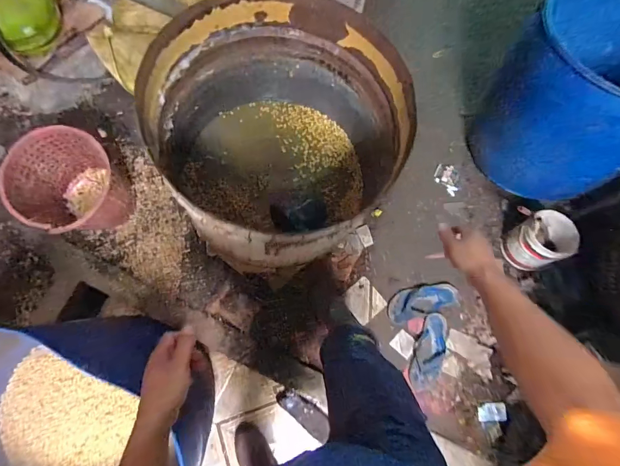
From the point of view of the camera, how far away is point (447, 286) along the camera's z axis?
1.307 metres

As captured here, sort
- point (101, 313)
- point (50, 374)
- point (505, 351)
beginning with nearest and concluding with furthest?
point (505, 351)
point (50, 374)
point (101, 313)

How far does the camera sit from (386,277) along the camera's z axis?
1324 mm

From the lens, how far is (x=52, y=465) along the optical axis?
991 mm

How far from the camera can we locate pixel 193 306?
1168mm

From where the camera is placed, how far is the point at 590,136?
3.899 ft

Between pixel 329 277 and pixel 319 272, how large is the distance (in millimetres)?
42

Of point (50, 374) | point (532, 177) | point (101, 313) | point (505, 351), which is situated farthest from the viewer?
point (532, 177)

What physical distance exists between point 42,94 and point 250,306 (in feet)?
3.561

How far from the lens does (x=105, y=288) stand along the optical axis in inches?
46.24

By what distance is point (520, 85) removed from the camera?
1307mm

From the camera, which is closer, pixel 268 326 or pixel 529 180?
pixel 268 326

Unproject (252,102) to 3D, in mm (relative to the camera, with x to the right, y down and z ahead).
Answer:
(-197, -446, 1170)

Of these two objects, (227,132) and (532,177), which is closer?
(227,132)

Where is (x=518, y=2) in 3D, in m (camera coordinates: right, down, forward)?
(0.968, -1.071, 1.589)

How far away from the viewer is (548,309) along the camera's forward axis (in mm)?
1363

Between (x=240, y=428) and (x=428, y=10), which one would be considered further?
(x=428, y=10)

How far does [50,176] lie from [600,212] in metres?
2.133

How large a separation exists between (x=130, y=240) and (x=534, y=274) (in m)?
1.545

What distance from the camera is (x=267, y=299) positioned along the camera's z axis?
1.189m

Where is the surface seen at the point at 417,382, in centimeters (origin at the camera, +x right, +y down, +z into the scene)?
(39.1, 54.2, 123.7)

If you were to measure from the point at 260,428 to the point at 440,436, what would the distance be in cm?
63.7

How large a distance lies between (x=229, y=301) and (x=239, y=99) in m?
0.686
